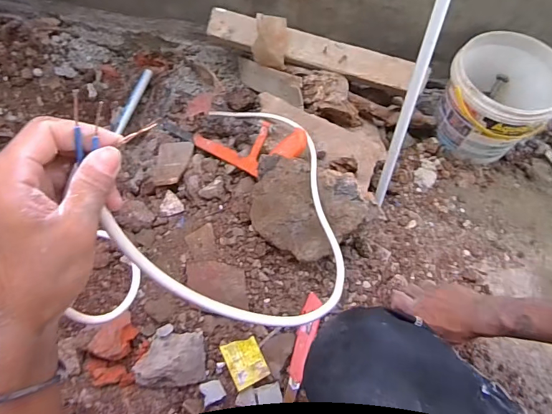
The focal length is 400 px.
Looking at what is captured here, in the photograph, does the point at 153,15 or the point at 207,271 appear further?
the point at 153,15

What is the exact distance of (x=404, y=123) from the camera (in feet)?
2.19

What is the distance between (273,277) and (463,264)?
0.35 meters

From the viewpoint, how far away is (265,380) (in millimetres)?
680

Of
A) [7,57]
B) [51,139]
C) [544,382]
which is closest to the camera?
[51,139]

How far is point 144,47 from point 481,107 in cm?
85.4

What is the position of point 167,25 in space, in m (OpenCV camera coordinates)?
(-0.270, -0.450, 1.004)

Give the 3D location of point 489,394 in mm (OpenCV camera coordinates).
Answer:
(187, 165, 354)

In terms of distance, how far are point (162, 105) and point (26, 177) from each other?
0.85 metres

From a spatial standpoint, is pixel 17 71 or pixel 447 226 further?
pixel 17 71

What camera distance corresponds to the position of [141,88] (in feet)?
3.61

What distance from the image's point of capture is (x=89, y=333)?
686mm

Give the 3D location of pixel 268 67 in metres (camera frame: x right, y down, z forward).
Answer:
(-0.016, -0.303, 0.875)

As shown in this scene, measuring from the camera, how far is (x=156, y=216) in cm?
80.9

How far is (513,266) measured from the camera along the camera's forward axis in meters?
0.75

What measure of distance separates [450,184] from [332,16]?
17.06 inches

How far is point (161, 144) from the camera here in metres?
0.90

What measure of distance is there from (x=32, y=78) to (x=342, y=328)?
1.02 metres

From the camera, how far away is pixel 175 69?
1.08 m

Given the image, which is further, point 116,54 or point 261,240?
point 116,54

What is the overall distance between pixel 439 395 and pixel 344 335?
87mm

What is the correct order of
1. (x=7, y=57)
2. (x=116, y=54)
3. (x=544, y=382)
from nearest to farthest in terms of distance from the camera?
(x=544, y=382) → (x=7, y=57) → (x=116, y=54)

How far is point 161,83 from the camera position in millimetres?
1128
